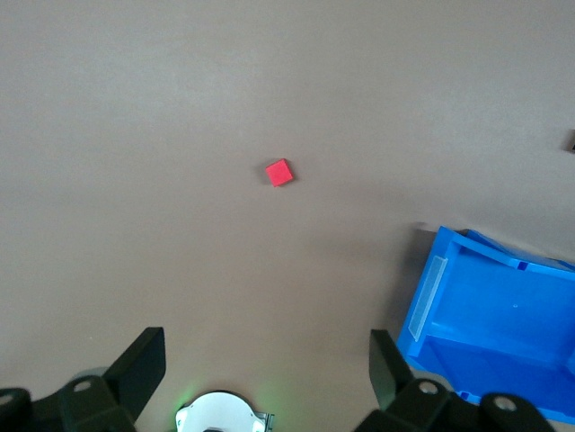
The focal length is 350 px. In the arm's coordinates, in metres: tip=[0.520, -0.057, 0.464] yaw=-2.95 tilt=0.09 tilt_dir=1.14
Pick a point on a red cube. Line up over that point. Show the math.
Red cube: pixel (279, 172)
Spot straight below the gripper: (297, 213)
Offset right in the image ≈ -0.028 m
Offset up in the image ≈ 0.074 m
Image right, in the arm's axes = (cos(yaw), sin(yaw)) = (cos(-2.95), sin(-2.95)) = (-0.982, -0.190)
Image up, in the arm's axes = (-sin(yaw), cos(yaw)) = (0.190, -0.982)
Move = offset right × image right + offset up × image up = -0.028 × (-0.982, -0.190) + 0.074 × (0.190, -0.982) = (0.042, -0.067) m
Goal = tip + move = (0.520, -0.057) + (0.042, -0.067) = (0.562, -0.124) m
Length of the move = √(0.042² + (-0.067)²) = 0.079 m
Already lined up (within 0.02 m)? 0.079 ≥ 0.02, so no
